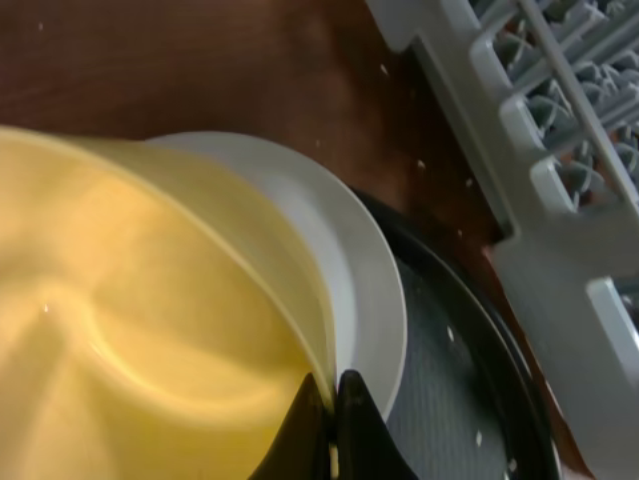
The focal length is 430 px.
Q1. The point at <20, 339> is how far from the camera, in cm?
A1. about 13.5 cm

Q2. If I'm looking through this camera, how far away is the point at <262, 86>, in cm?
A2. about 28.1 cm

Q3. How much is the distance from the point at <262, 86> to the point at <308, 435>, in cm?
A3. about 25.3 cm

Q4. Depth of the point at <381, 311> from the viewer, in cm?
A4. about 23.2 cm

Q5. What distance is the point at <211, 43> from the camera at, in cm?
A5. about 28.0 cm

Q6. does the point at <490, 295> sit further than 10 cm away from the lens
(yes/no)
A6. yes

